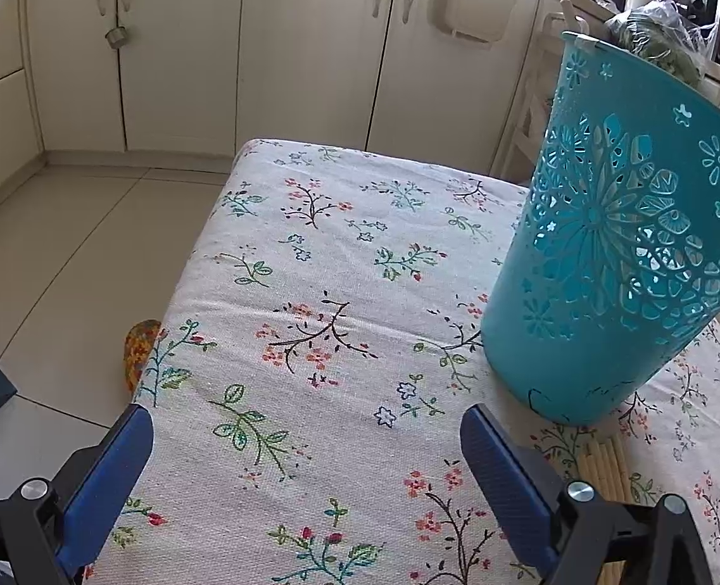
1. Which one is closer up, the surface at x=256, y=52 or the surface at x=489, y=351?
The surface at x=489, y=351.
2. Is it the case that the surface at x=612, y=485 lies farther from the camera than the surface at x=309, y=244?
No.
3. Quick one: depth of the surface at x=85, y=130 in inches?
~37 inches.
4. How far back from the lens is the surface at x=624, y=309 in inches?
~5 inches.
